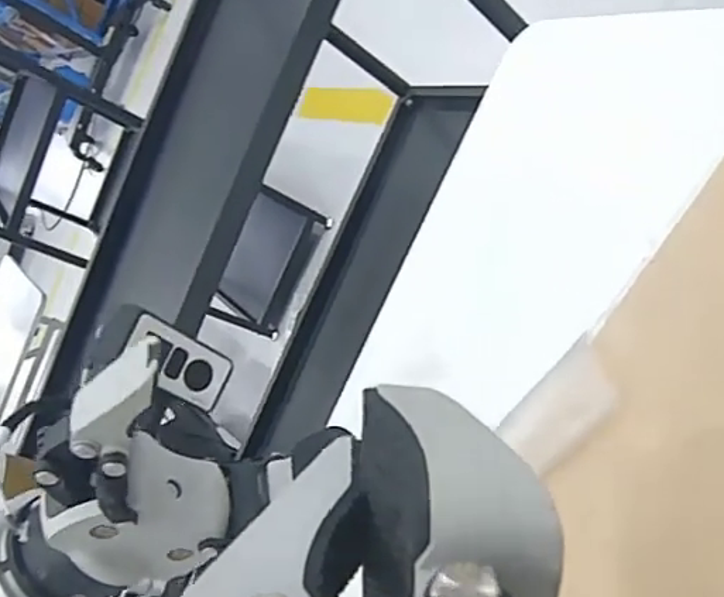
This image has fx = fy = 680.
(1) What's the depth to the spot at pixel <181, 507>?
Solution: 28.6 centimetres.
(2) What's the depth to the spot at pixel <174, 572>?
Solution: 28.9 centimetres.
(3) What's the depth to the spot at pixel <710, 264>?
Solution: 21.4 centimetres.
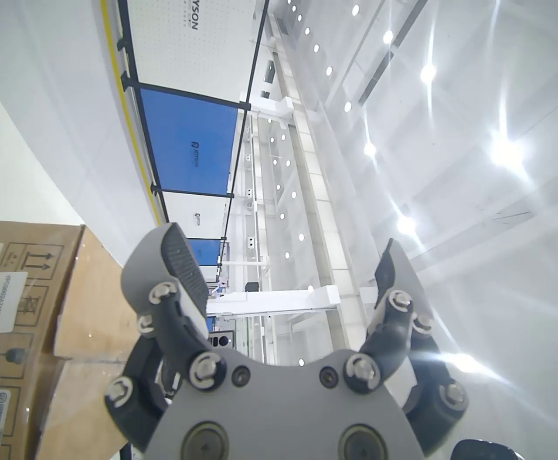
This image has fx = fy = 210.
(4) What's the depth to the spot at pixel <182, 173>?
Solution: 277.5 centimetres.
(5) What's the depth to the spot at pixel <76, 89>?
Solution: 120.9 centimetres.
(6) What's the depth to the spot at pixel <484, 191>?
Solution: 316.1 centimetres.
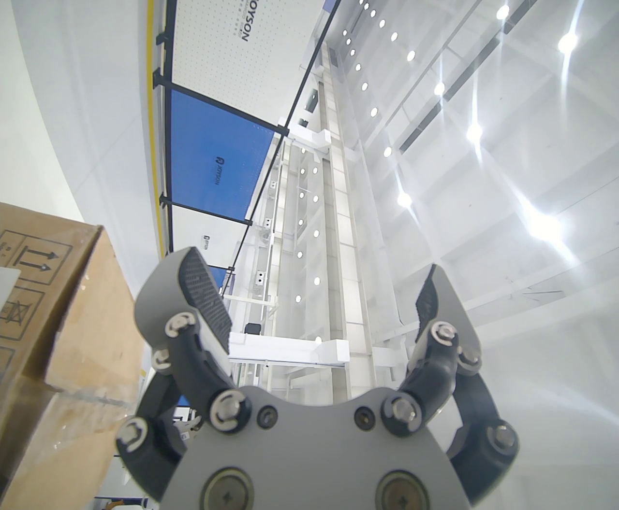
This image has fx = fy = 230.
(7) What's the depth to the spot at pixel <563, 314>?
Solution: 273.1 centimetres.
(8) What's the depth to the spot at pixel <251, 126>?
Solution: 214.8 centimetres.
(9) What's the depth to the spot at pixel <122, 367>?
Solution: 28.8 centimetres.
